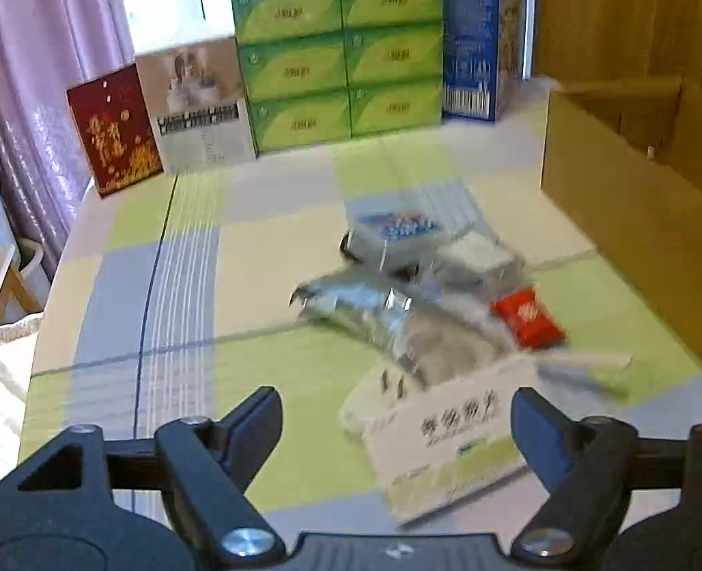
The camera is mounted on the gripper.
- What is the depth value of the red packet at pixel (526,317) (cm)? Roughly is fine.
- The camera is 40 centimeters from the red packet at pixel (526,317).
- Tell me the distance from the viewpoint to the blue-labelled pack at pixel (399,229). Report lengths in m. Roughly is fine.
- Around 0.45 meters.
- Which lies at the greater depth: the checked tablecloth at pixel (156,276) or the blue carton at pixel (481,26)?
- The blue carton, by depth.
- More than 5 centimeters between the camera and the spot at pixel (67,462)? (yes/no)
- Yes
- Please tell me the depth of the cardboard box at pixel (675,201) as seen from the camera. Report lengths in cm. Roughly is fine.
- I'd say 34 centimeters.
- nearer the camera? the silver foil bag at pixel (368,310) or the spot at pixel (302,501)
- The spot at pixel (302,501) is closer to the camera.
